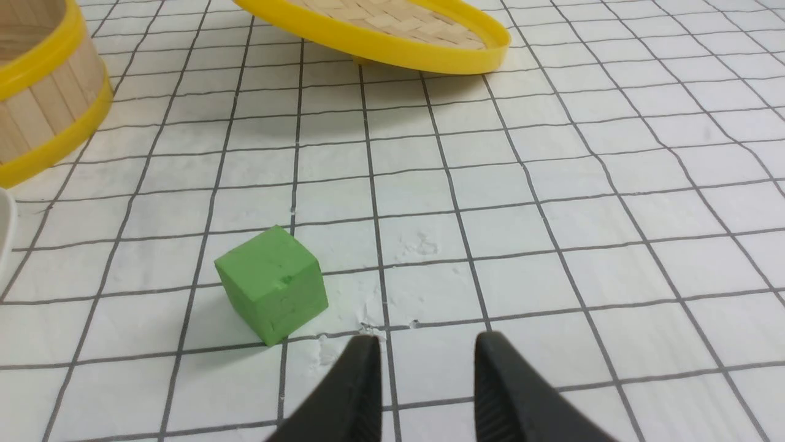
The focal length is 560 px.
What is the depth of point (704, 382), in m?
0.234
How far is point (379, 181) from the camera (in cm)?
34.2
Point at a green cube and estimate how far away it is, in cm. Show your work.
Location: (268, 269)
Edges: (248, 241), (301, 325)
Apparent size = √((301 − 248)² + (325 − 241)²) = 99 px
Actual size ≈ 4.6 cm
Distance = focal length × actual size / apparent size = 560 × 4.6 / 99 = 26.0 cm
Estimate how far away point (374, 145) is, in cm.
37.0
